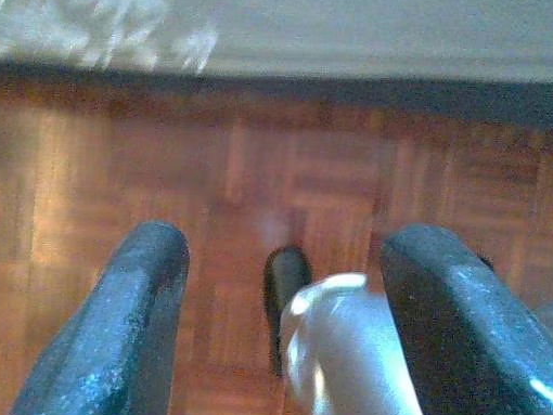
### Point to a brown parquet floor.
(x=44, y=212)

